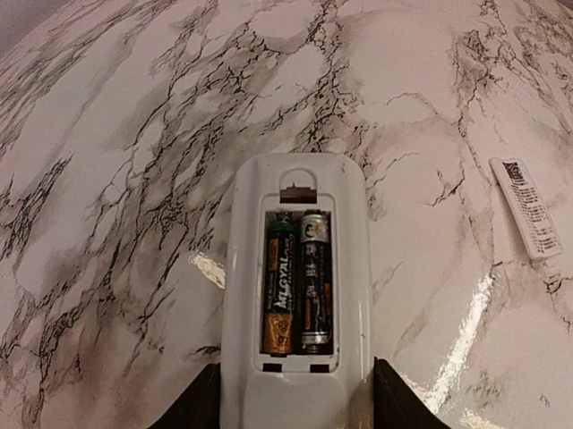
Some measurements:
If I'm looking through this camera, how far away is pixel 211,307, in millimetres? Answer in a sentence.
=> From the viewpoint of this photo, pixel 211,307 is 108 millimetres away.
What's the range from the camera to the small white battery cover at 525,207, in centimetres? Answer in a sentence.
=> Along the camera's viewing axis, the small white battery cover at 525,207 is 11.3 centimetres out.
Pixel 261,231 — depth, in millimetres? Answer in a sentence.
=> The distance between the lens and pixel 261,231 is 99 millimetres.
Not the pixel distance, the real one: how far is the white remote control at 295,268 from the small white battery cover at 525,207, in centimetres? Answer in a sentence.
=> Going straight from the white remote control at 295,268 to the small white battery cover at 525,207 covers 11.2 centimetres.
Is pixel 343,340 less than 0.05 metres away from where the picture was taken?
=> No.
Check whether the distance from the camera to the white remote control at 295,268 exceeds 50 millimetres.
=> Yes.
